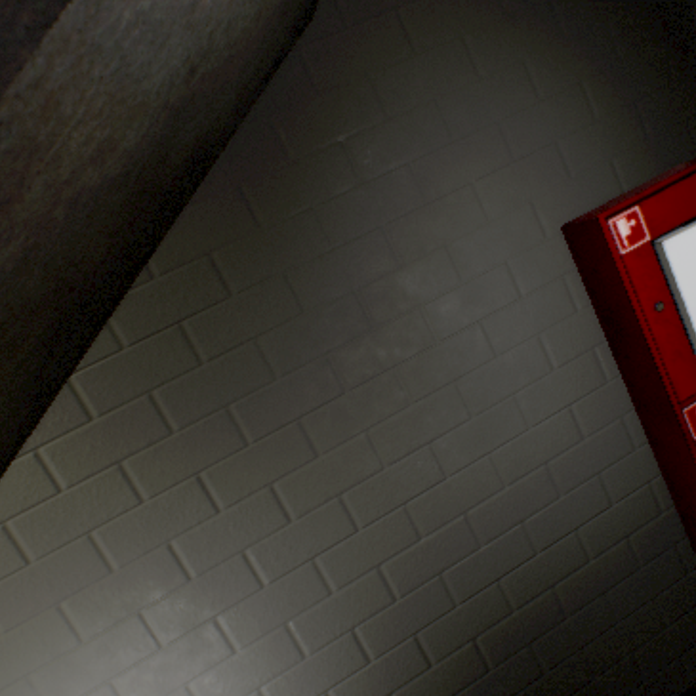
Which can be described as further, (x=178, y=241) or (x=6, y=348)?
(x=178, y=241)

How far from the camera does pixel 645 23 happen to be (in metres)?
2.41

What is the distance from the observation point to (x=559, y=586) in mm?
2518

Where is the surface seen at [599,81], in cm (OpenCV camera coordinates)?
(103, -108, 239)

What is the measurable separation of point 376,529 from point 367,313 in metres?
0.83

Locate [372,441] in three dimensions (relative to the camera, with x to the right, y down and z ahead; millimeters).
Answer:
(106, 359, 2330)

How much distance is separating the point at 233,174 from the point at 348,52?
1.99 ft

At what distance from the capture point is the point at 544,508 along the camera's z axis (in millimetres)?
2480

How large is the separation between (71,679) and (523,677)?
175 cm

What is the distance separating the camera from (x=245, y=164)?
2.18 m

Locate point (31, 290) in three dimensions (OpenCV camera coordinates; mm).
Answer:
(-569, -103, 1176)

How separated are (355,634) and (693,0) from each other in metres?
2.90

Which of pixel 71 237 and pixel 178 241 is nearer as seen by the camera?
pixel 71 237

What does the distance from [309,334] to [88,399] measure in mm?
773

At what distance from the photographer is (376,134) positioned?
2253 millimetres

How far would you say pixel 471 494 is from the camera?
2.42 meters

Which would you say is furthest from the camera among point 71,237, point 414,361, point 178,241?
point 414,361

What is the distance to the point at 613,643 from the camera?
259 cm

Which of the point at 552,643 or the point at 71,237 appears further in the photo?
the point at 552,643

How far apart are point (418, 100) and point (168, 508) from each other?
5.70 feet

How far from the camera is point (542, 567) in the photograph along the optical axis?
2496 millimetres

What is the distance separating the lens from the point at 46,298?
1.30 meters

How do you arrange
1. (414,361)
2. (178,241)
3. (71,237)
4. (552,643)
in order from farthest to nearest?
(552,643) > (414,361) > (178,241) > (71,237)
